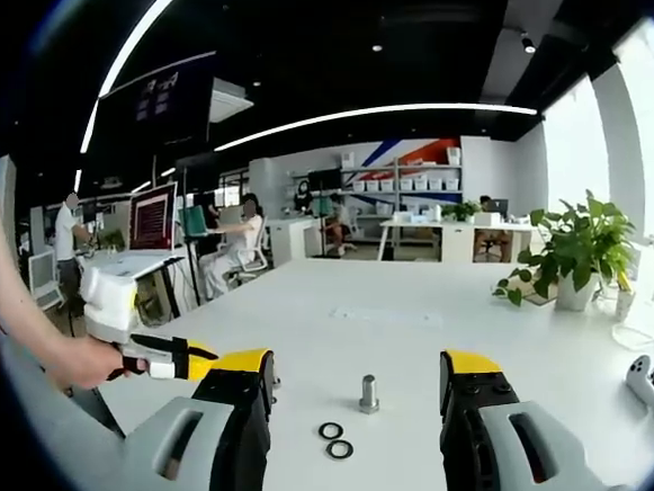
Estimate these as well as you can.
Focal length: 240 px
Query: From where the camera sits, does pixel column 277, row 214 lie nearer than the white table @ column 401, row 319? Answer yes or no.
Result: No
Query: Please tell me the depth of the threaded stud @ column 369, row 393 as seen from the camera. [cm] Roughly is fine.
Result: 28 centimeters
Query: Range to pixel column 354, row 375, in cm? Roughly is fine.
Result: 38 centimeters
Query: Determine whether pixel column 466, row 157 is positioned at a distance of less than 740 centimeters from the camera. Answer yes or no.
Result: Yes
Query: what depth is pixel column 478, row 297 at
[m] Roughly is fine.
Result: 0.63 meters
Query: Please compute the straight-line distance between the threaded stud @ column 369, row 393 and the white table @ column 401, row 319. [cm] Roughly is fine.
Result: 32 centimeters
